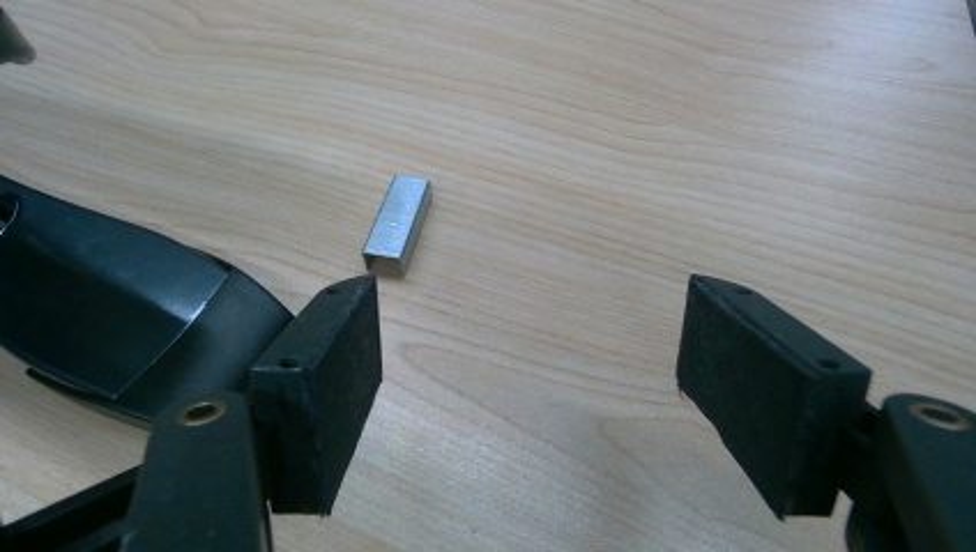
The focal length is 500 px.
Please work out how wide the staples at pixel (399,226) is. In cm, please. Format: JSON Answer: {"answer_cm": 1.5}
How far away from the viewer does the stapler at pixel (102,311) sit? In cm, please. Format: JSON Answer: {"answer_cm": 13.6}
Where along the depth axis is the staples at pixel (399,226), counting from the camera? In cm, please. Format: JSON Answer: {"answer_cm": 16.0}
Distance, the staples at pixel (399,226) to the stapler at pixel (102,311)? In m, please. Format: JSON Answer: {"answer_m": 0.085}
